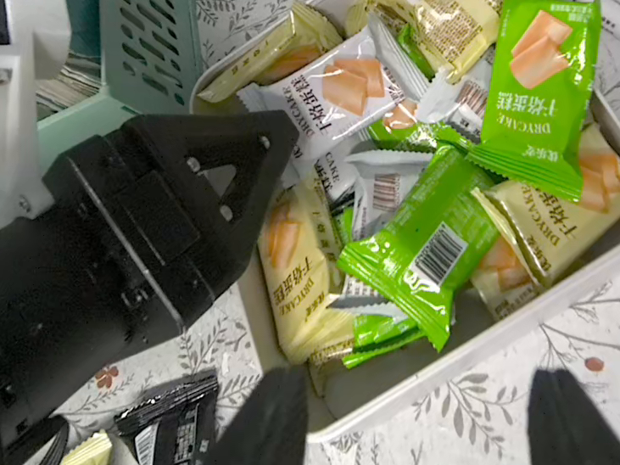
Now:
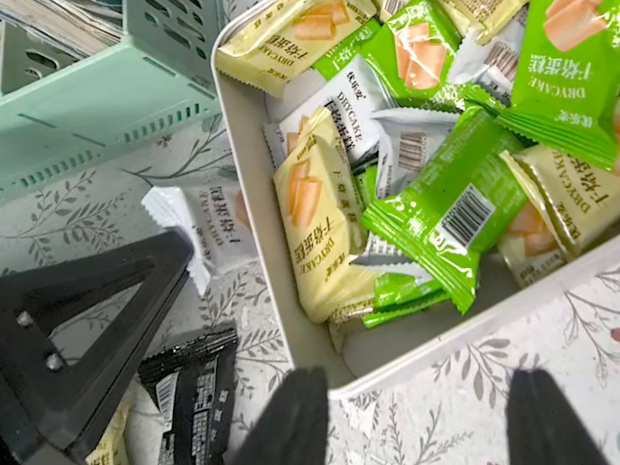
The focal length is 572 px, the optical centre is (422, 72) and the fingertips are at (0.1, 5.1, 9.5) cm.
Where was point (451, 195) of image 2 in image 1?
[424, 233]
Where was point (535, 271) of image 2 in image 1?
[509, 304]
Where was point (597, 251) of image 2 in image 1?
[568, 282]
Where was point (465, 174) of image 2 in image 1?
[437, 213]
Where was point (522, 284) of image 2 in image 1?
[498, 318]
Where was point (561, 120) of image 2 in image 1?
[528, 155]
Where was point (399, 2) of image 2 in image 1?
[372, 46]
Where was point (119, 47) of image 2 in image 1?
[97, 98]
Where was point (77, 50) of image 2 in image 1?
[55, 102]
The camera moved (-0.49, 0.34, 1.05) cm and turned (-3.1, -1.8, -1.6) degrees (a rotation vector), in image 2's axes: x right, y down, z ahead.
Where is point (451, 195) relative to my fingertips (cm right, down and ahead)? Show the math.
Same point in image 1: (424, 233)
Lens distortion: small
Corrected for the turn = (424, 233) rotated by (3.1, 1.8, 1.6) degrees = (438, 200)
Parallax in x = 438 - 451 = -13 px
Pixels from centre = 438 - 422 = 16 px
Depth = (focal length · move right - pixels from centre · move ahead) / parallax = (572 · (-0.49) - 16 · 1.05) / (-13) = (-280.28 - 16.8) / (-13) = -297.08 / (-13) = 22.9 cm
Right of the camera ≈ 1.1 cm
Down from the camera ≈ 4.5 cm
From the fingertips = (right, down, depth) - fingertips = (1.1, 4.5, 22.9) - (0.1, 5.1, 9.5) = (1.0, -0.6, 13.4) cm
Would the fingertips close on that exact spot? no
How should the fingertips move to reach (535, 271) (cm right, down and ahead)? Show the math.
Same point in image 1: (509, 304)
Lens distortion: small
Corrected for the turn = (509, 304) rotated by (3.1, 1.8, 1.6) degrees = (520, 272)
Parallax in x = 520 - 535 = -15 px
Pixels from centre = 520 - 422 = 98 px
Depth = (focal length · move right - pixels from centre · move ahead) / parallax = (572 · (-0.49) - 98 · 1.05) / (-15) = (-280.28 - 102.9) / (-15) = -383.18 / (-15) = 25.5 cm
Right of the camera ≈ 5.0 cm
Down from the camera ≈ 8.3 cm
From the fingertips = (right, down, depth) - fingertips = (5.0, 8.3, 25.5) - (0.1, 5.1, 9.5) = (4.9, 3.2, 16.0) cm
Would the fingertips close on that exact spot? no
